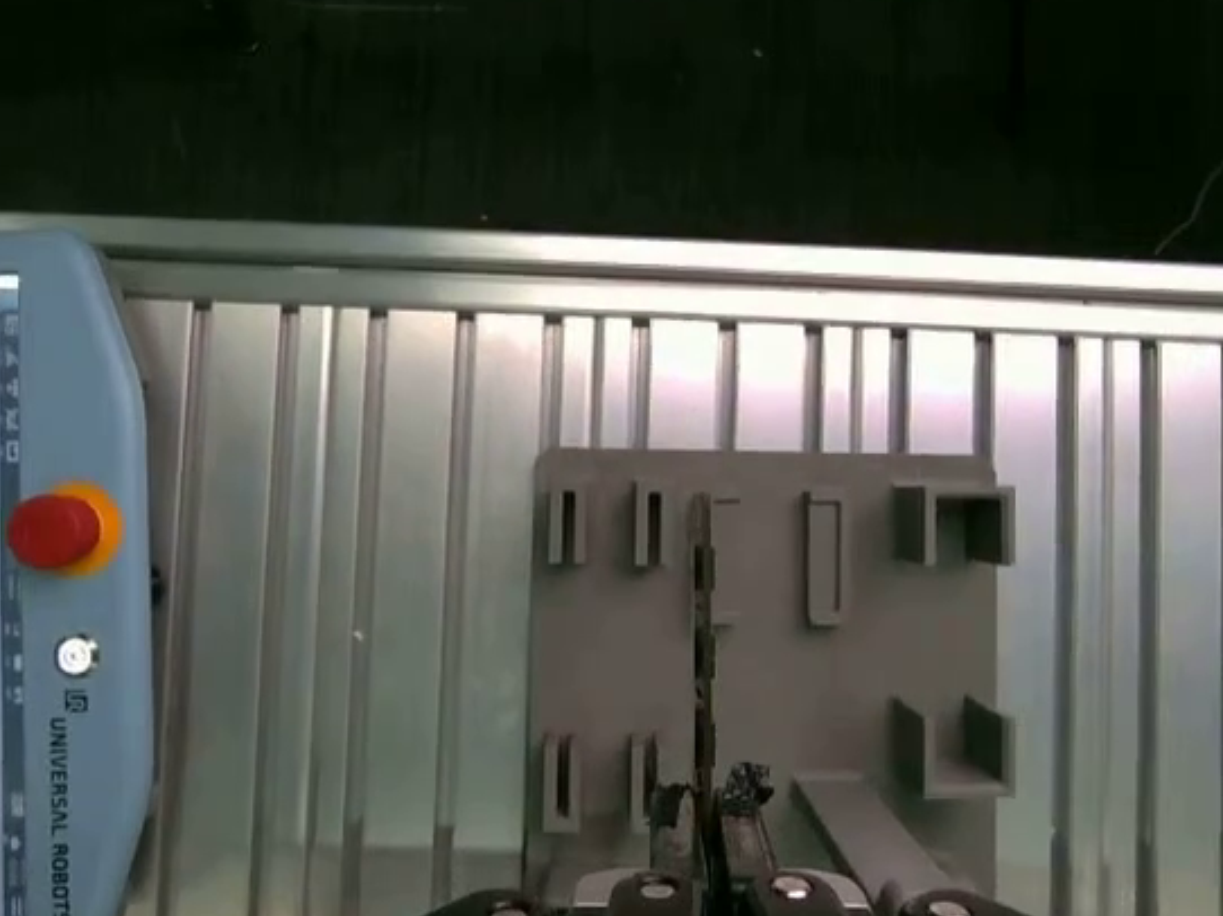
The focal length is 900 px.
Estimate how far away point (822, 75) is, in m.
1.238
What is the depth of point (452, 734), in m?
0.394
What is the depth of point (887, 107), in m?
1.239
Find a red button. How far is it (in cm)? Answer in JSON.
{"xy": [55, 531], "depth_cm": 33.0}
